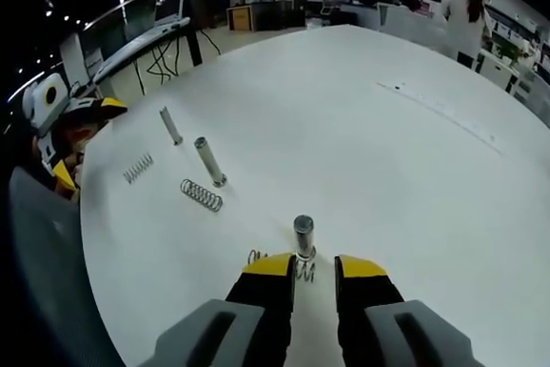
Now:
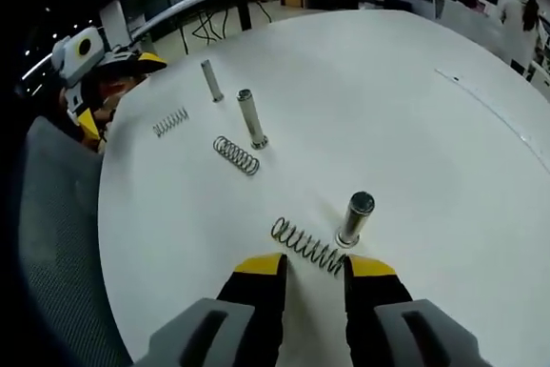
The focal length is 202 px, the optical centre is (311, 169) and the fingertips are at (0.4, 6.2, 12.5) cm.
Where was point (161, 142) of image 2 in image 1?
[132, 188]
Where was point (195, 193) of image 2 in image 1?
[171, 234]
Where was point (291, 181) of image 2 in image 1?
[252, 212]
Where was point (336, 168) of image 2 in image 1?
[289, 194]
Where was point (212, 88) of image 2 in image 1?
[172, 132]
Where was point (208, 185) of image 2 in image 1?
[181, 225]
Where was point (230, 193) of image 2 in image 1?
[201, 229]
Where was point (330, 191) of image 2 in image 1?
[286, 214]
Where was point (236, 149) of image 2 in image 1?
[200, 189]
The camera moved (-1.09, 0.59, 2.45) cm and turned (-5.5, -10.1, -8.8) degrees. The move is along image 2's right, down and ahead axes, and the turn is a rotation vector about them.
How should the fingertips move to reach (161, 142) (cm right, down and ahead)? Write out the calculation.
In image 1: (132, 188)
Lens distortion: too large to triangulate
Depth by eye ~ 20.4 cm
Right of the camera ~ -19.1 cm
Down from the camera ~ -3.4 cm
Offset = (right, down, depth) - fingertips = (-19.1, -3.4, 20.4) - (0.4, 6.2, 12.5) = (-19.5, -9.6, 7.9) cm
If I closed now, would that point be between the fingertips? no
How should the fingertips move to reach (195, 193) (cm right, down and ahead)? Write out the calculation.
In image 1: (171, 234)
Lens distortion: too large to triangulate
Depth by eye ~ 16.1 cm
Right of the camera ~ -10.5 cm
Down from the camera ~ 2.2 cm
Offset = (right, down, depth) - fingertips = (-10.5, 2.2, 16.1) - (0.4, 6.2, 12.5) = (-10.9, -4.0, 3.6) cm
If I closed now, would that point be between the fingertips? no
